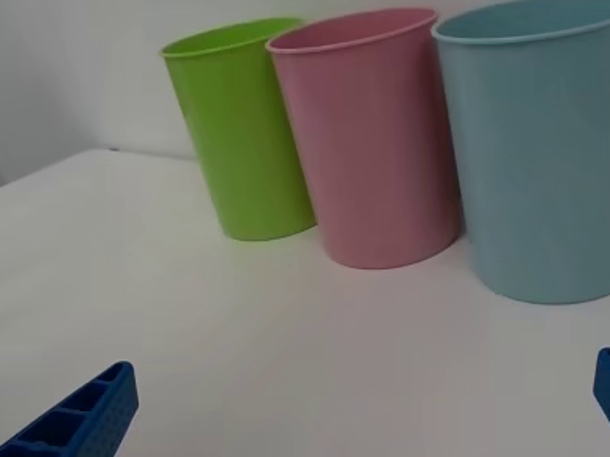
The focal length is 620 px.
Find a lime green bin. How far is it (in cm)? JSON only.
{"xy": [243, 131], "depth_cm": 65.1}
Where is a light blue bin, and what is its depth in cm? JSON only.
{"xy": [550, 147], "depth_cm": 44.5}
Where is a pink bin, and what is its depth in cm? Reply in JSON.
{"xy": [377, 139], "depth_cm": 54.7}
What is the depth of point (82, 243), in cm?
79.6
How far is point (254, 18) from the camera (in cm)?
78.6
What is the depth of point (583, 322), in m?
0.478
